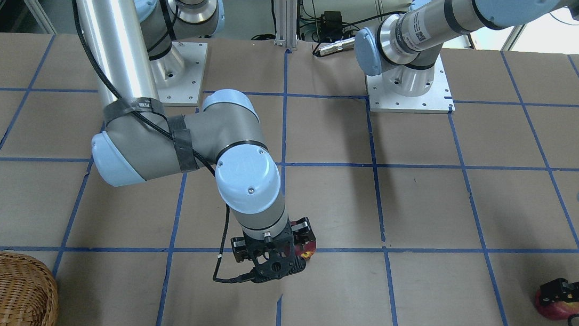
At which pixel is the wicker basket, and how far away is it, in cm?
(14, 297), 75.2 cm
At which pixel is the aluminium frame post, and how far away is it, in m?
(286, 10), 1.088 m
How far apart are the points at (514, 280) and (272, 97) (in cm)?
78.8
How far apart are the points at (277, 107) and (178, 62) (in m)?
0.310
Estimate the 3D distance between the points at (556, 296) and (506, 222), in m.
0.223
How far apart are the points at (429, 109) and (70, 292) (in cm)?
101.3
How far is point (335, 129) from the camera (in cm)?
103.8
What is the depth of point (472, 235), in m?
0.898
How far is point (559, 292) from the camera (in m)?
0.714
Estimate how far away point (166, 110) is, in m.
1.042
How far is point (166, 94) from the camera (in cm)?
105.2
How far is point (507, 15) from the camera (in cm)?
56.0
